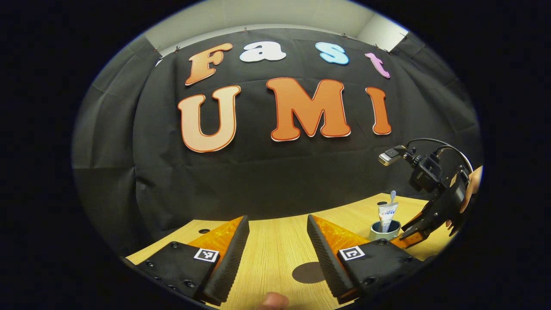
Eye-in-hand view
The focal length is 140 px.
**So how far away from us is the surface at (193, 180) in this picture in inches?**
21.1 inches.

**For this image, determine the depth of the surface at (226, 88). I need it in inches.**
19.9 inches.

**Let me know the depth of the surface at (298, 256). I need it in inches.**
12.3 inches.

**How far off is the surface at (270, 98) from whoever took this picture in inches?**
20.9 inches.

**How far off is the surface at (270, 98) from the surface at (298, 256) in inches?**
26.2 inches.

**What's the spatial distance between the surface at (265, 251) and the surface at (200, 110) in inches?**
26.5 inches.

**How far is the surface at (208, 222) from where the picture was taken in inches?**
22.2 inches.

